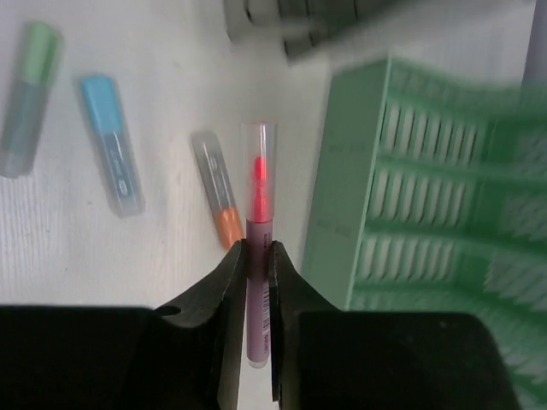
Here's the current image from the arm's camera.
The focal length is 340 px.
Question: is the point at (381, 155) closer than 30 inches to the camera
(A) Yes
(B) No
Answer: (A)

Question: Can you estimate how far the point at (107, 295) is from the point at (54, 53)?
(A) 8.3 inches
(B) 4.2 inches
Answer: (A)

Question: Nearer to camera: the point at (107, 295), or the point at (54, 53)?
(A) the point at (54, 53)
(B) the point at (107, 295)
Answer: (A)

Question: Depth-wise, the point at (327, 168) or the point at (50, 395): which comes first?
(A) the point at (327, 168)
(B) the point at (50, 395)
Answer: (B)

